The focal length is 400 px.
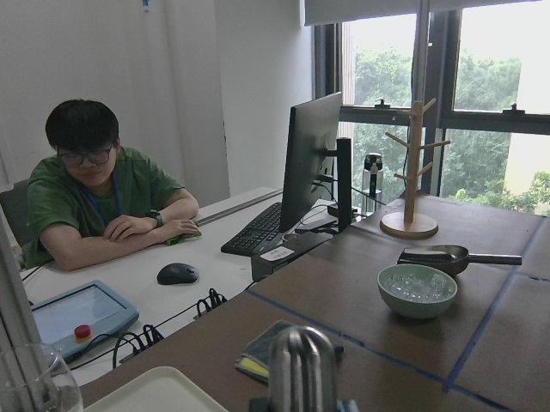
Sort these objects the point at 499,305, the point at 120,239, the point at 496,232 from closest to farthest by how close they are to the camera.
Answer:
the point at 499,305 < the point at 496,232 < the point at 120,239

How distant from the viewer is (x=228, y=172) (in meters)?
2.41

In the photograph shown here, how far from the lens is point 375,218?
116.4 centimetres

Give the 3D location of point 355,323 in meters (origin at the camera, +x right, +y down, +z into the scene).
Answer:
(0.141, 0.203, 0.706)

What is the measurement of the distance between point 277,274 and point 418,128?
0.53 meters

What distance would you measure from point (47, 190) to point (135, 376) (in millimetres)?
819

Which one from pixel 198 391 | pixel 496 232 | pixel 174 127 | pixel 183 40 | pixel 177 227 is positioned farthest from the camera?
pixel 174 127

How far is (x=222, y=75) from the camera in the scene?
223.6cm

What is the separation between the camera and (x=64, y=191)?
1.22m

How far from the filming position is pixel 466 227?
109.3cm

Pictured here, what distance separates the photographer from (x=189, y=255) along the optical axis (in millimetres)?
1216

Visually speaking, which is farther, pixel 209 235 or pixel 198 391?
pixel 209 235

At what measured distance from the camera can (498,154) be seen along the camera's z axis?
96.43 inches

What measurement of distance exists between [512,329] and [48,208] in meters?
1.19

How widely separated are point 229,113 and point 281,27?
0.73m

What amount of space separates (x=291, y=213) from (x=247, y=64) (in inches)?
63.97

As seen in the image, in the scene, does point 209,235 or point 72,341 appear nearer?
point 72,341

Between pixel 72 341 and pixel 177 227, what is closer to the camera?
pixel 72 341

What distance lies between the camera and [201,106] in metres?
2.37

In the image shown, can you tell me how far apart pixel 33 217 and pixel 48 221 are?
0.05 meters

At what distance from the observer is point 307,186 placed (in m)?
1.11

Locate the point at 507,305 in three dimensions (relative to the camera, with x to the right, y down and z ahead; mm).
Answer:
(433, 181, 744)

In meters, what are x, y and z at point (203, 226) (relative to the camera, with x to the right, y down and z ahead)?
(-0.258, 0.063, 1.426)
